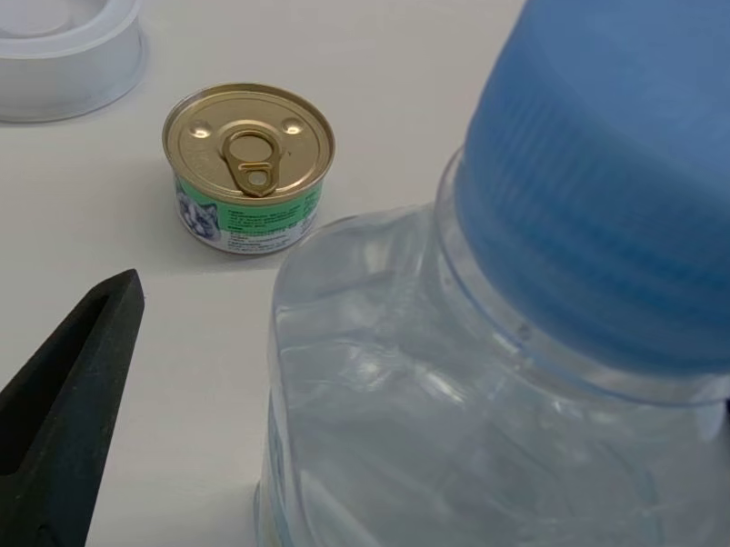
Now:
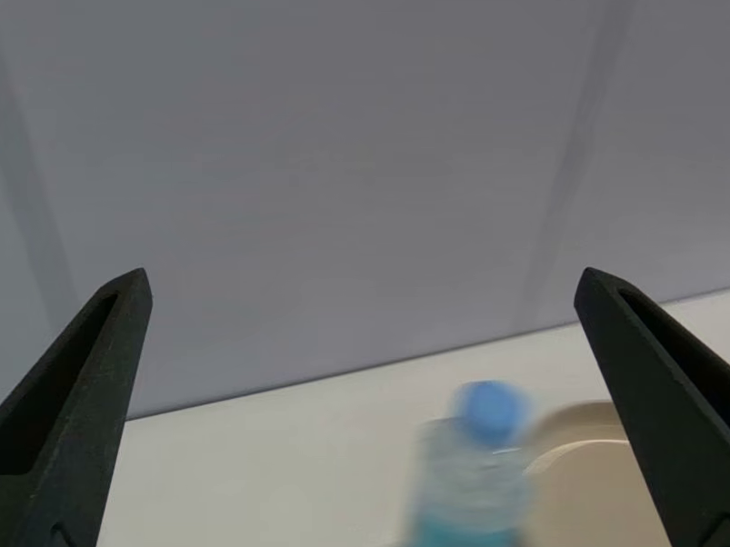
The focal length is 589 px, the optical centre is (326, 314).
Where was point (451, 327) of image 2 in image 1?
out of view
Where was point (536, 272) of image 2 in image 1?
out of view
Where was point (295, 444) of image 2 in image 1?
[404, 21]
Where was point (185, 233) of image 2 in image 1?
out of view
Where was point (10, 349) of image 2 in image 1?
out of view
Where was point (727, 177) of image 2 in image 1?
out of view
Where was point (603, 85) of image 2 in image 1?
out of view
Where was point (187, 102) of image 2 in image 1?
out of view
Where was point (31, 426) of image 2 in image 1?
on the gripper
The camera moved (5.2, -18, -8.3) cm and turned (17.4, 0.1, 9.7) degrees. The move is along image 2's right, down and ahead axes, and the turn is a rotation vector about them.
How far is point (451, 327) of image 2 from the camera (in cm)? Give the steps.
In image 1: out of view, so can't triangulate
Depth by eye ≈ 56.2 cm
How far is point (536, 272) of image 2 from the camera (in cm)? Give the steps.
In image 1: out of view, so can't triangulate
Depth by eye ≈ 55.1 cm
